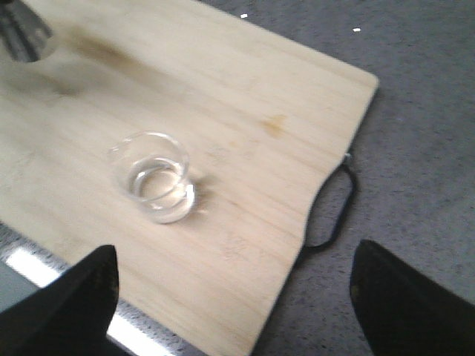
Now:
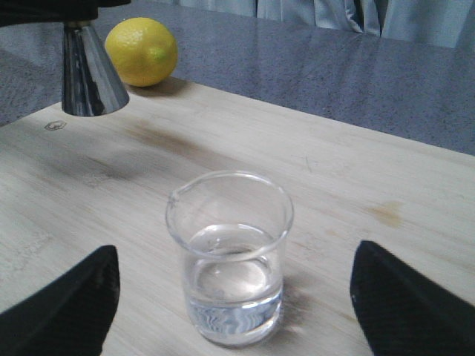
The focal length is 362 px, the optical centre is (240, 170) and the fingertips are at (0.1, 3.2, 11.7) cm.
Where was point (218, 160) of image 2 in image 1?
[148, 75]
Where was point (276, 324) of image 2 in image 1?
[191, 209]
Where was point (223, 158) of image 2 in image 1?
[152, 72]
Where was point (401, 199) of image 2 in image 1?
[287, 112]
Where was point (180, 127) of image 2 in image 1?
[111, 33]
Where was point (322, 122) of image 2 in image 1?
[239, 26]
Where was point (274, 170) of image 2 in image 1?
[195, 86]
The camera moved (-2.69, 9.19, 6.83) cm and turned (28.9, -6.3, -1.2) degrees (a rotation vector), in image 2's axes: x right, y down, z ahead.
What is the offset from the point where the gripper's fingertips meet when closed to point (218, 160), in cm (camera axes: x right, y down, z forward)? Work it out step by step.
Match in image 1: (148, 75)
Lens distortion: small
With the camera's turn undone = (148, 75) rotated by (-28.9, 6.3, 1.2) degrees = (190, 260)
Shift in y = 260 - 160 = 100 px
Pixels from centre = 260 - 170 = 90 px
Depth = (focal length × move down - pixels from centre × move ahead) / shift = (362 × 9.19 - 90 × 6.83) / 100 = (3326.78 - 614.7) / 100 = 2712.08 / 100 = 27.1 cm
Right of the camera = (x - centre x) × depth / focal length = (218 - 240) × 27.1 / 362 = -1.6 cm
Down from the camera = (y - centre y) × depth / focal length = (160 - 170) × 27.1 / 362 = -0.7 cm
From the fingertips = (right, down, depth) - fingertips = (-1.6, -0.7, 27.1) - (0.1, 3.2, 11.7) = (-1.7, -3.9, 15.4) cm
If I closed now, would that point be between the fingertips? no
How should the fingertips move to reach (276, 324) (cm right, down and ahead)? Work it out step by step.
Match in image 1: (191, 209)
Lens distortion: small
With the camera's turn undone = (191, 209) rotated by (-28.9, 6.3, 1.2) degrees = (223, 422)
Shift in y = 422 - 324 = 98 px
Pixels from centre = 422 - 170 = 252 px
Depth = (focal length × move down - pixels from centre × move ahead) / shift = (362 × 9.19 - 252 × 6.83) / 98 = (3326.78 - 1721.16) / 98 = 1605.62 / 98 = 16.4 cm
Right of the camera = (x - centre x) × depth / focal length = (276 - 240) × 16.4 / 362 = 1.6 cm
Down from the camera = (y - centre y) × depth / focal length = (324 - 170) × 16.4 / 362 = 7.0 cm
From the fingertips = (right, down, depth) - fingertips = (1.6, 7.0, 16.4) - (0.1, 3.2, 11.7) = (1.5, 3.8, 4.7) cm
If I closed now, would that point be between the fingertips? no
